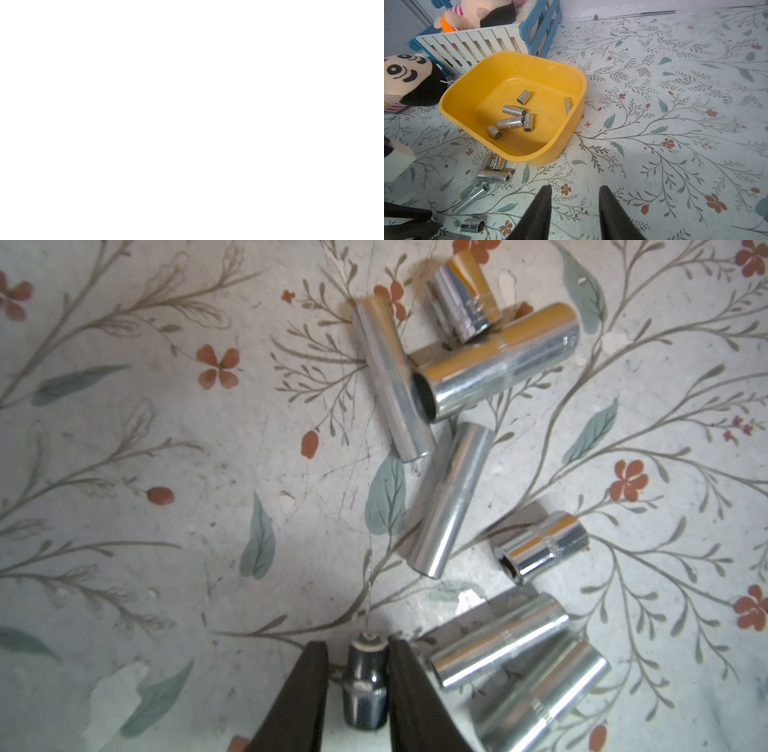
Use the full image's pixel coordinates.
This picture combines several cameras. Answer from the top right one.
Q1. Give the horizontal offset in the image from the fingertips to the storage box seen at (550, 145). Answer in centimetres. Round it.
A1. 3 centimetres left

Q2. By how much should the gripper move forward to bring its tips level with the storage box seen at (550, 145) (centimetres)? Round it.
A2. 6 centimetres

